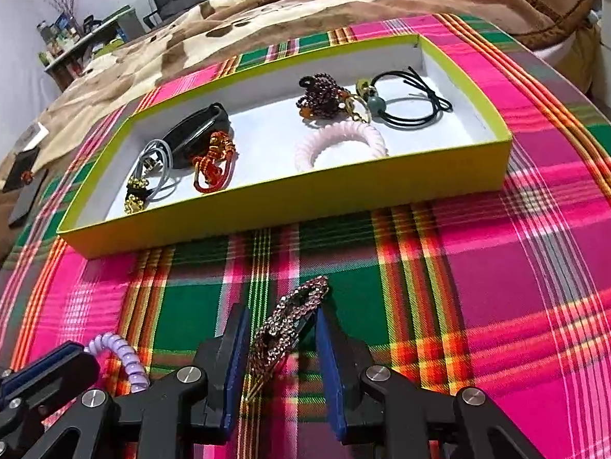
> Guess the length of the rhinestone clip. Roughly is fine.
Approximately 52 mm.
> Jaw opening for the rhinestone clip? Roughly is fine.
17 mm, roughly.
> Range to the yellow box? Roughly is fine.
Close to 152 mm.
> What is the depth value of the rhinestone clip? Roughly is fine.
That's 122 mm.
